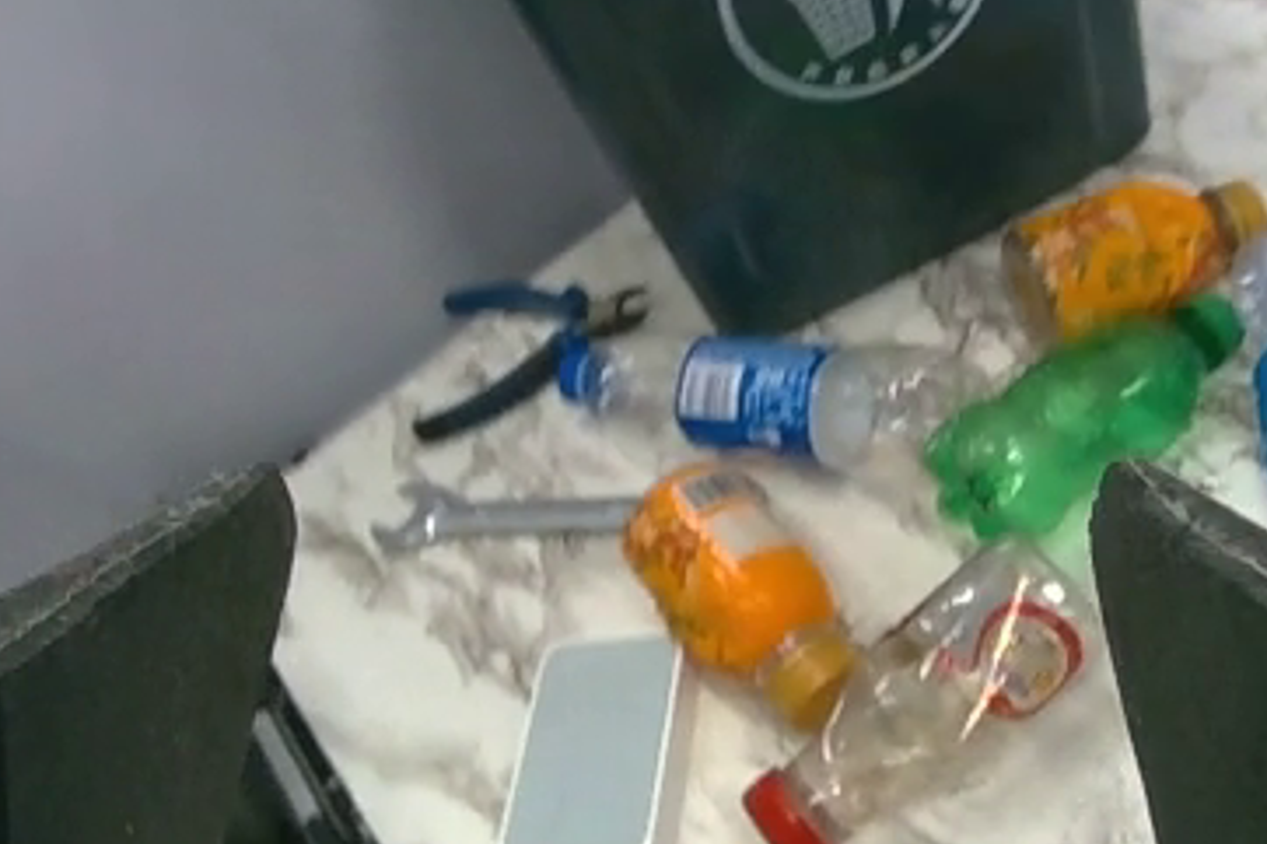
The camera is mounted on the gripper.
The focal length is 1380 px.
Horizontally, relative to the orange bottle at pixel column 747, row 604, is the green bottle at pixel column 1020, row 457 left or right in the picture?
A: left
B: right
B
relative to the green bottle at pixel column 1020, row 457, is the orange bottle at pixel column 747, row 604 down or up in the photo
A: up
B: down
B
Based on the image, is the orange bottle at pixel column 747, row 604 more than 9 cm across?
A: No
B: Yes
A
